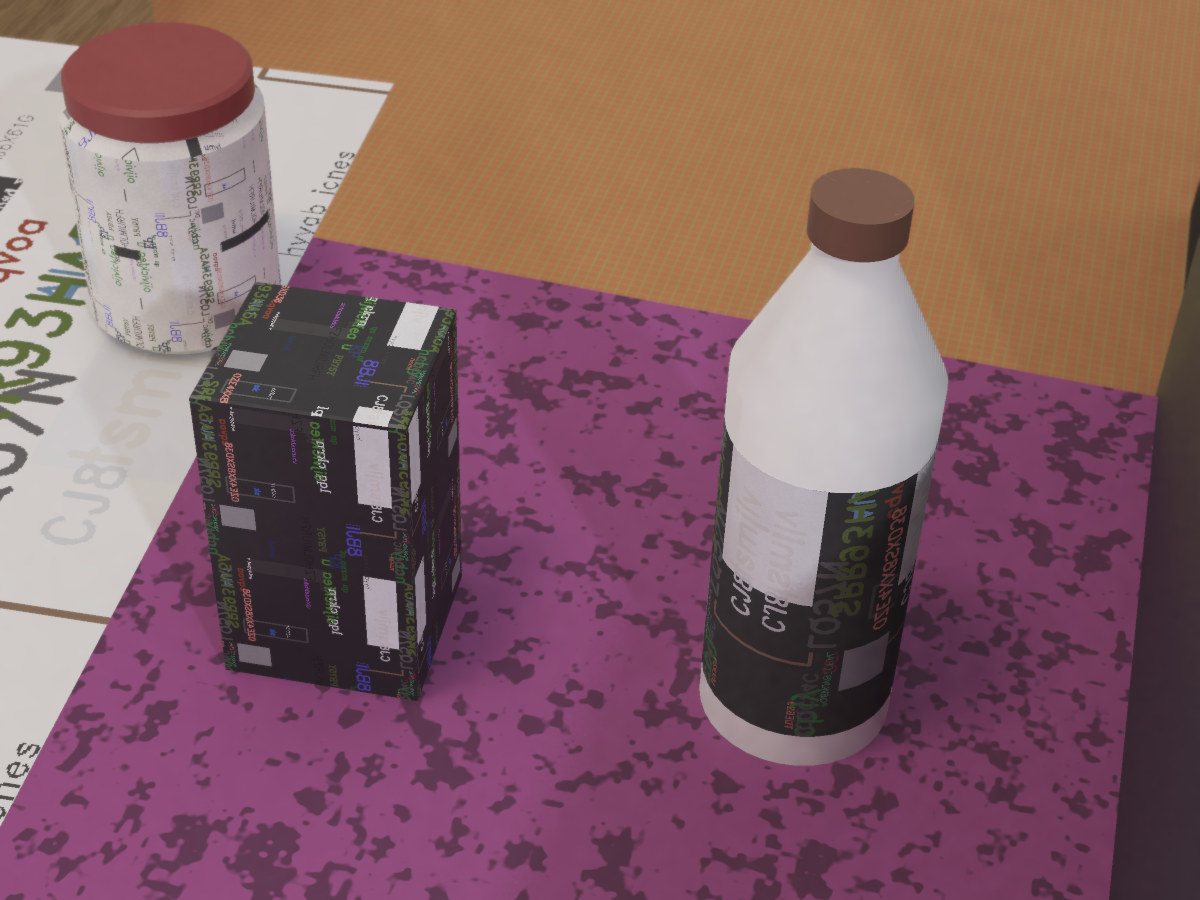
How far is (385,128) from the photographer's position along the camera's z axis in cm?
233.8

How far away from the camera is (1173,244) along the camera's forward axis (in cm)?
219.7

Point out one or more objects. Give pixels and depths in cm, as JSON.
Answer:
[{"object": "box", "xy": [332, 487], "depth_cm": 62.8}]

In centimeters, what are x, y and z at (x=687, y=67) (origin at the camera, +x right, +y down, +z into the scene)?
(11.2, -48.9, 247.5)

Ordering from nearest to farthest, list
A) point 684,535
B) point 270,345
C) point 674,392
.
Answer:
1. point 270,345
2. point 684,535
3. point 674,392

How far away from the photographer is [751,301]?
6.847ft

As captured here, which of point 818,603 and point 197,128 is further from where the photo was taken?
point 197,128

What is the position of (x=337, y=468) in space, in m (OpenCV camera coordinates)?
(-0.084, 0.006, 0.622)

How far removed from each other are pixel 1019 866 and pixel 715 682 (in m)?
0.118

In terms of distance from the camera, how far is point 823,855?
64.1 centimetres

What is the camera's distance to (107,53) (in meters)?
0.792

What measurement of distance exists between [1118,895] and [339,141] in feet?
1.820

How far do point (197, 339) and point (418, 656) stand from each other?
0.219 metres

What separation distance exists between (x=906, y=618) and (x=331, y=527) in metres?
0.225

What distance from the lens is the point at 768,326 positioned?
58.5 centimetres

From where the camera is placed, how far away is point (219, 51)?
0.796m

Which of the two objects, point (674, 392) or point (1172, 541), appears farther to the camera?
point (674, 392)

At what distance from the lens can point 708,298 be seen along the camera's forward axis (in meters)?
2.089
